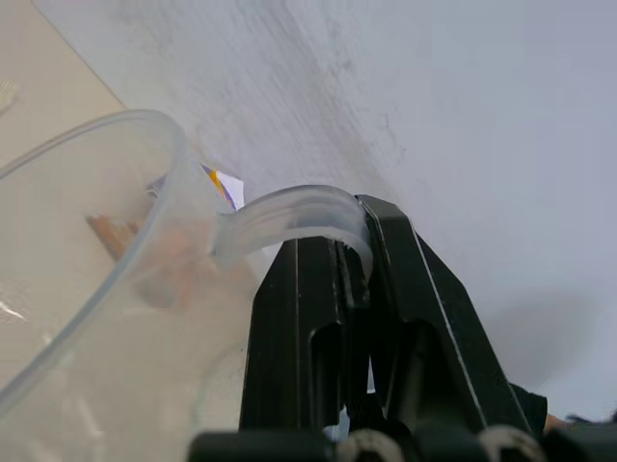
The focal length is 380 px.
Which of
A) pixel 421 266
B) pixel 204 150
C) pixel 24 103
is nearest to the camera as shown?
pixel 421 266

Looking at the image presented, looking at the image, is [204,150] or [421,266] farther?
[204,150]

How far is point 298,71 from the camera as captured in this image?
0.49 metres

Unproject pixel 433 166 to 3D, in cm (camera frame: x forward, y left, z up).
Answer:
(56.7, -18.7, 9.2)

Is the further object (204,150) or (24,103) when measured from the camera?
(204,150)

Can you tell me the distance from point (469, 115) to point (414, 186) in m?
0.13

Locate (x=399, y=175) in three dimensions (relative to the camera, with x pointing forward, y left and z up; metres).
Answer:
(0.576, -0.138, 0.080)

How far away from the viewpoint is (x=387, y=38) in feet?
1.53

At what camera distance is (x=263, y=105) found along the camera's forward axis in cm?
51.2

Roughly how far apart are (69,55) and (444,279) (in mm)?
561

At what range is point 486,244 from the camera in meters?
0.65

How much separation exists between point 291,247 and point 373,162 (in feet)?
1.69

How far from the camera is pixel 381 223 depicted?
0.07 meters

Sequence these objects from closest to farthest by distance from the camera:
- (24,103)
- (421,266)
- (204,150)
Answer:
(421,266) → (24,103) → (204,150)

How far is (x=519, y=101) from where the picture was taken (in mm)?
514

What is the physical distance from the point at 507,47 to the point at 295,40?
0.27 meters

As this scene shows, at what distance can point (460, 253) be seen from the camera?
65.8 cm

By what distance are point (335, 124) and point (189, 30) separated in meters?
0.22

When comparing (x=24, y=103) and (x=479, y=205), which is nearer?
(x=24, y=103)

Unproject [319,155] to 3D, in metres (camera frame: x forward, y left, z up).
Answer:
(0.554, -0.016, 0.106)

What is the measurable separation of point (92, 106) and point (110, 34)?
0.09 m

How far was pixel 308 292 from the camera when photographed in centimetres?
6.2

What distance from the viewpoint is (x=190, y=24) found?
0.46 meters
